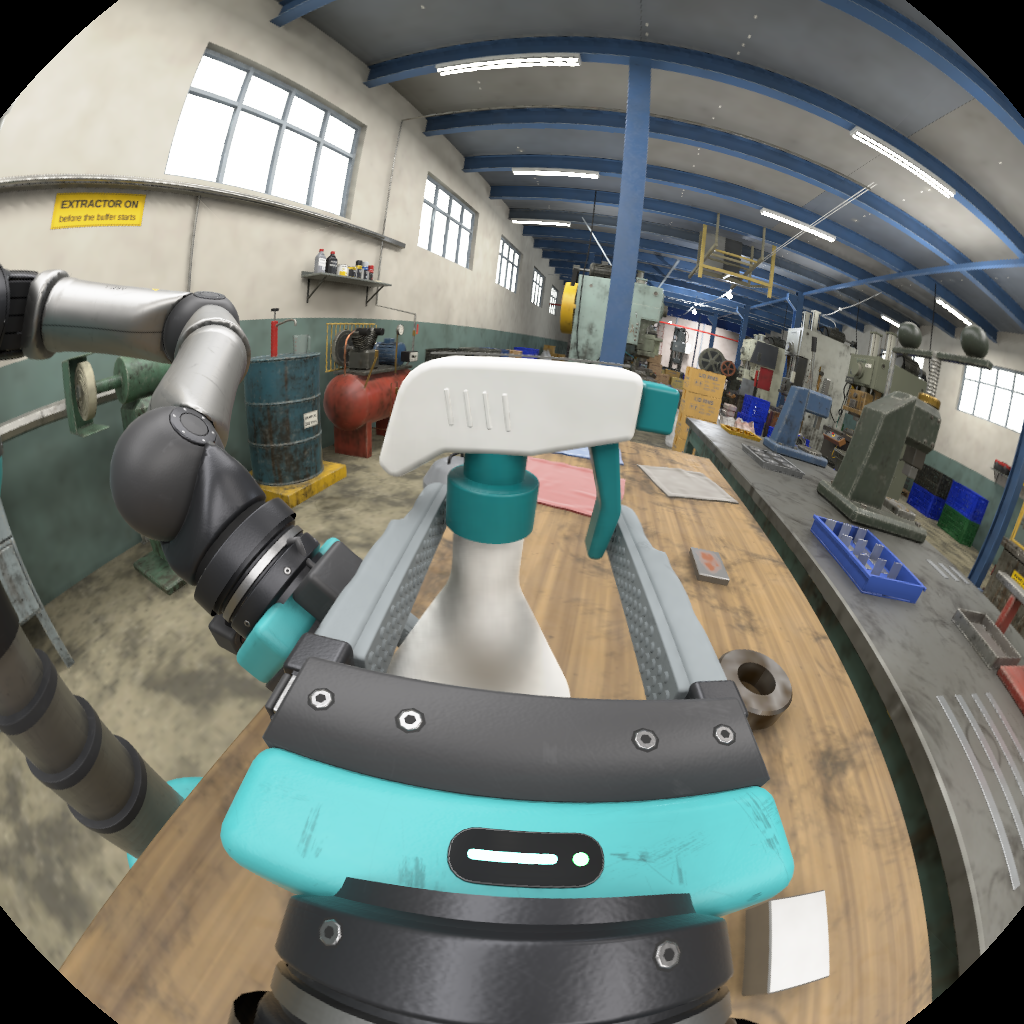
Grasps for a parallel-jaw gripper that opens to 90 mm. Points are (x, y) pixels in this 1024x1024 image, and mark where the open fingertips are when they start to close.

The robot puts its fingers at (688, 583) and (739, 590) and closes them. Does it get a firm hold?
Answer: No

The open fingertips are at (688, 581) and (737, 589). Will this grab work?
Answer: No

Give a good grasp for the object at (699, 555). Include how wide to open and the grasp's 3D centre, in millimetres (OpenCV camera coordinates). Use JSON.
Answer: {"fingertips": [[683, 563], [729, 572]], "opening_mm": 78, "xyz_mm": [292, 84, 529]}

